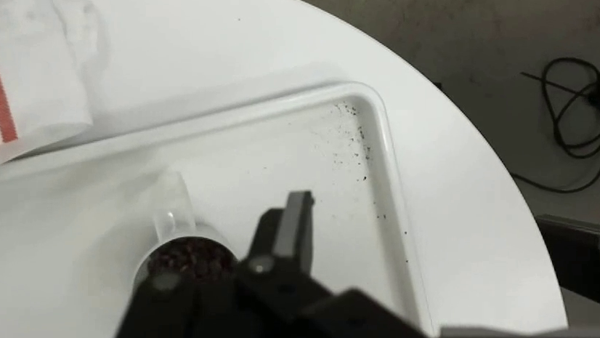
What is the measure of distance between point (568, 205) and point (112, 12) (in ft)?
4.540

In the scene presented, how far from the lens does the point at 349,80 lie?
1.636 ft

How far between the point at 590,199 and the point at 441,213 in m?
1.182

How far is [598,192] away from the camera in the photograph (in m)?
1.475

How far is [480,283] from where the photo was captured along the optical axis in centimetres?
53.3

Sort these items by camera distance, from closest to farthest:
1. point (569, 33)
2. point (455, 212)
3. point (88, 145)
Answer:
point (88, 145) < point (455, 212) < point (569, 33)

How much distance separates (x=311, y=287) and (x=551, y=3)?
156.2cm

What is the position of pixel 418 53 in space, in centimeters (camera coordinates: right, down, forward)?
(31.0, -30.4, 136.9)

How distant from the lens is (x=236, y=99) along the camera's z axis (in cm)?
48.3

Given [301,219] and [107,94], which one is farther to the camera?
[107,94]

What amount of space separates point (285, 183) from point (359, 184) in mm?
69

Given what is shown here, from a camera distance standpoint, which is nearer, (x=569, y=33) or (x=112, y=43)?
(x=112, y=43)

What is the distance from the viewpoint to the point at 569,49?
4.715ft

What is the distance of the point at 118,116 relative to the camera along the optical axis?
1.530ft

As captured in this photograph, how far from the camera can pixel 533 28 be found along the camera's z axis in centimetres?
141.5

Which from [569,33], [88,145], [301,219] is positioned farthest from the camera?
[569,33]

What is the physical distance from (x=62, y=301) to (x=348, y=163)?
26.5 cm

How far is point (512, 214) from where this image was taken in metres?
0.537

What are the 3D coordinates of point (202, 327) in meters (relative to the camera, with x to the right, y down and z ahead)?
(-0.019, 0.031, 0.108)

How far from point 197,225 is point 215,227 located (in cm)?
1.5

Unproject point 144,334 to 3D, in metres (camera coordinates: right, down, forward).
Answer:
(-0.027, 0.029, 0.100)

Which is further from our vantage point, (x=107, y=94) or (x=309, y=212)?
(x=107, y=94)

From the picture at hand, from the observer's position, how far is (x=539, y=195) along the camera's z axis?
1.450 m
